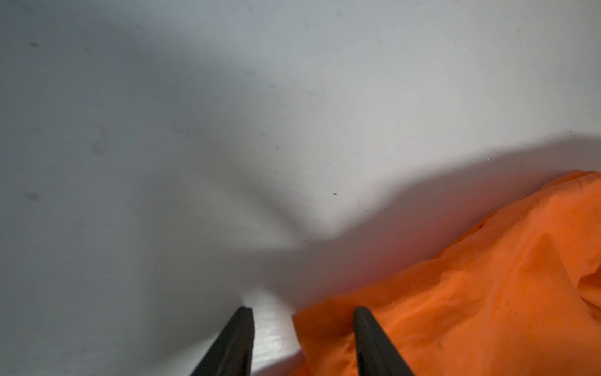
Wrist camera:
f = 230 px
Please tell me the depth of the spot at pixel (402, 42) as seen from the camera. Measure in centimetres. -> roughly 12.9 centimetres
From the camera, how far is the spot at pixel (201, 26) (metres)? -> roughly 0.086 metres
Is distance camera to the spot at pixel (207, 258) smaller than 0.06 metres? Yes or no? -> no
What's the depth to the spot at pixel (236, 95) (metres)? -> roughly 0.093 metres
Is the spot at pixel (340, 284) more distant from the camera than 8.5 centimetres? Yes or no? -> yes
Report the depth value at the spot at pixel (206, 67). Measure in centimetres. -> roughly 8.7 centimetres
